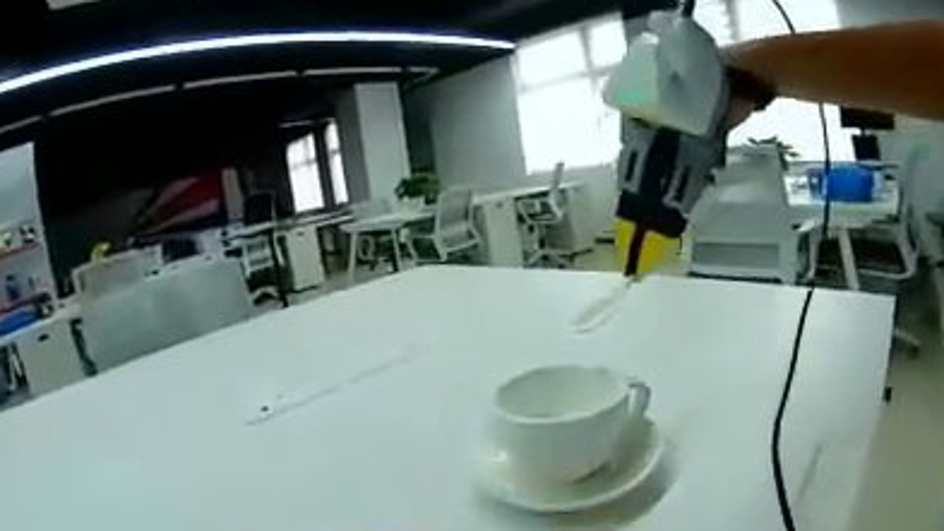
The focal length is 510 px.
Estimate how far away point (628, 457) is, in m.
0.354
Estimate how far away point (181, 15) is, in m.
2.607
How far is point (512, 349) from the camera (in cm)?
67.2
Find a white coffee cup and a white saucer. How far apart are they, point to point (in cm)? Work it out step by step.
White coffee cup: at (558, 421), depth ≈ 32.2 cm
White saucer: at (532, 493), depth ≈ 34.6 cm
Offset in the image plane ≈ 6.0 cm
Depth offset = 34.6 - 32.2 = 2.4 cm
Distance = √(offset in the image plane² + depth offset²) = √(6.0² + 2.4²) = 6.5 cm
